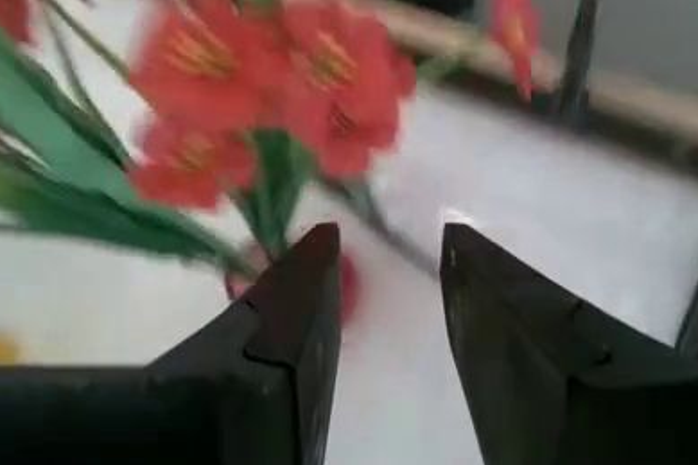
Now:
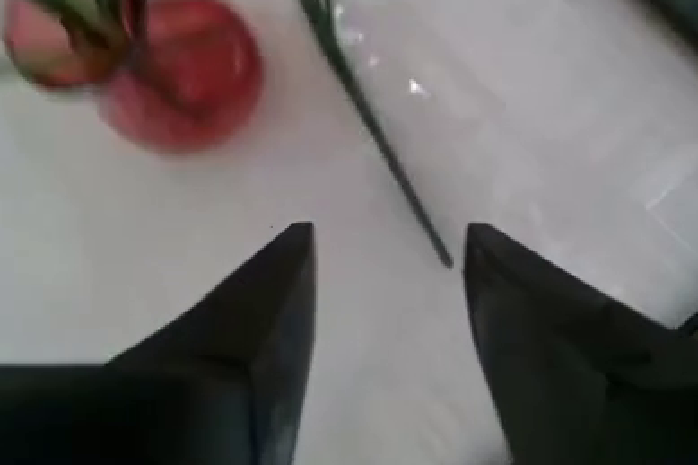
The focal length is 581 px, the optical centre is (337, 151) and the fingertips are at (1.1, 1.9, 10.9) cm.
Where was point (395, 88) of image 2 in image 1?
[433, 236]
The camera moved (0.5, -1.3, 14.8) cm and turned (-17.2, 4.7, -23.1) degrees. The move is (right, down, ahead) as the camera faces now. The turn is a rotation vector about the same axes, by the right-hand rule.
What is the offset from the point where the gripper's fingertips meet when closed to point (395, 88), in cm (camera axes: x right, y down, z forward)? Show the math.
In image 1: (433, 236)
Lens distortion: small, but there's too little parallax to triangulate reliably
Depth by eye ≈ 25.4 cm
Right of the camera = (x − centre x) × depth / focal length = (395 − 337) × 25.4 / 581 = 2.5 cm
Down from the camera = (y − centre y) × depth / focal length = (88 − 151) × 25.4 / 581 = -2.8 cm
From the fingertips = (right, down, depth) − fingertips = (2.5, -2.8, 25.4) − (1.1, 1.9, 10.9) = (1.4, -4.7, 14.5) cm
Between the fingers? no
